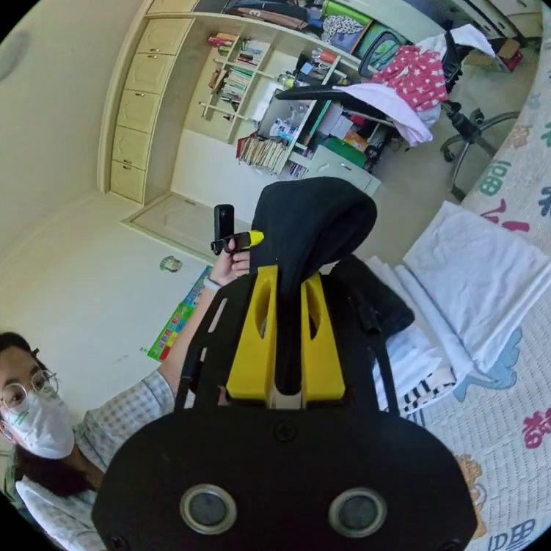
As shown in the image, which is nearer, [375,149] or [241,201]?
[375,149]

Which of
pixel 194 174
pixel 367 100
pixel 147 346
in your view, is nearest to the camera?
pixel 367 100

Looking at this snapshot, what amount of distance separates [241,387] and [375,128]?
2.242m

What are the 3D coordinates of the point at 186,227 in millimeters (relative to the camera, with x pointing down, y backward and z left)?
(-525, -2156, 994)

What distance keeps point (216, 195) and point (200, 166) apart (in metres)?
0.414

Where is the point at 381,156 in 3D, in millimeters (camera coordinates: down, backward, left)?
(-1241, -1759, -1094)

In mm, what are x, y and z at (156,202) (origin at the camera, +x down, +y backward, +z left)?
(-873, -2210, 1464)

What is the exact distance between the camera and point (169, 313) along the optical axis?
146.1 cm

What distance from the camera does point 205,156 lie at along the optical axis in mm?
2133

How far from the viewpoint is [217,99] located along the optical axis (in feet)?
5.441

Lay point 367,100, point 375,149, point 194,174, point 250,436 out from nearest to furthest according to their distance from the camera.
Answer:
point 250,436 < point 367,100 < point 375,149 < point 194,174

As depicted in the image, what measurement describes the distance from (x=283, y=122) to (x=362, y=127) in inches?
29.33

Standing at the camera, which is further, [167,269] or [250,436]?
[167,269]

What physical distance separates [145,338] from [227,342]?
5.008 feet

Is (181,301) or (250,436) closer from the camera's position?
(250,436)

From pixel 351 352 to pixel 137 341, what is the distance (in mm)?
1559

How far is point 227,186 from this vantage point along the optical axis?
2.349m

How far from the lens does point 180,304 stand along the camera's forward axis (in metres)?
1.552

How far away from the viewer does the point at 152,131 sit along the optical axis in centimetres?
150.3

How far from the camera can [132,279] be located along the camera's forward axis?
1.486 meters

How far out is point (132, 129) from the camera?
4.841ft

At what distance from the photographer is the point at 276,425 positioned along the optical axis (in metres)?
0.046

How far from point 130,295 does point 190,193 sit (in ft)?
5.377
